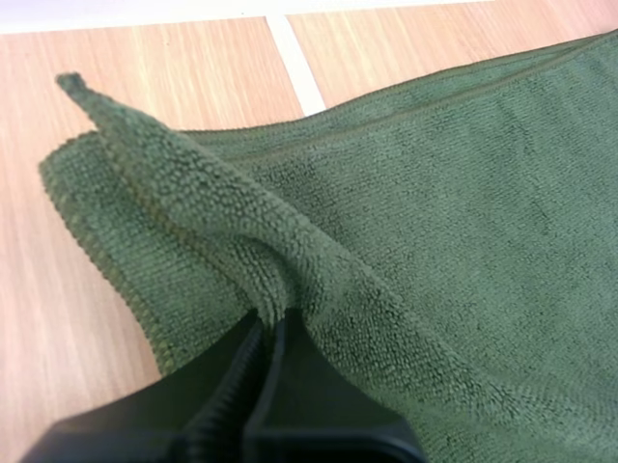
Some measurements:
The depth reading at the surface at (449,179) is 7 inches.
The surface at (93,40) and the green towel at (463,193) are 7 inches apart.
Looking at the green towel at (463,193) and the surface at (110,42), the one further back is the green towel at (463,193).
